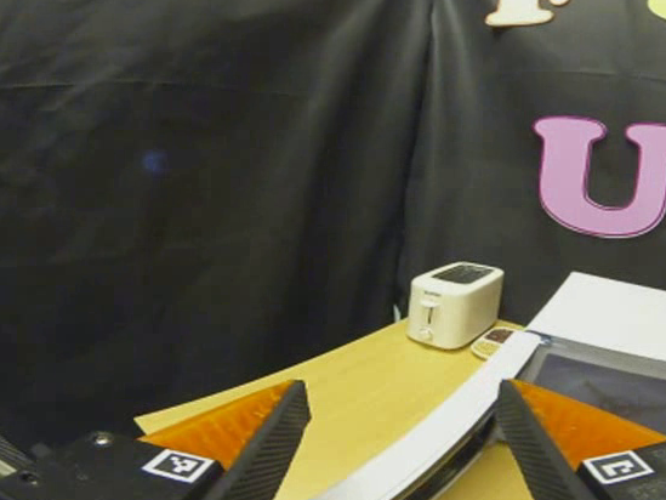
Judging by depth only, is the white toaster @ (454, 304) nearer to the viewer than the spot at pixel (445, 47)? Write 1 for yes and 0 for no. 1
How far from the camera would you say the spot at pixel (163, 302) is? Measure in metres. That's 0.698m.
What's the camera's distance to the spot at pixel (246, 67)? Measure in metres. It's about 0.675m away.
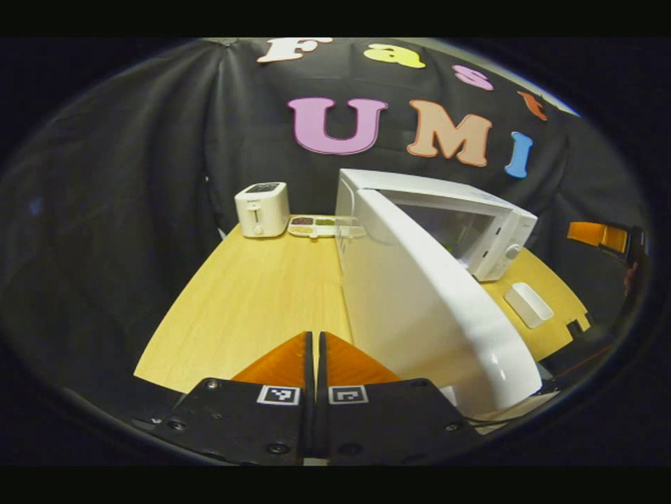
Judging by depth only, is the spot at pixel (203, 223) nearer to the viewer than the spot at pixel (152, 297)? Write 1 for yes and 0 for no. 0
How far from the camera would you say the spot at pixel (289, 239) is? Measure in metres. That's 0.615m.
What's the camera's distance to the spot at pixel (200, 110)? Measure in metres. It's about 0.531m away.
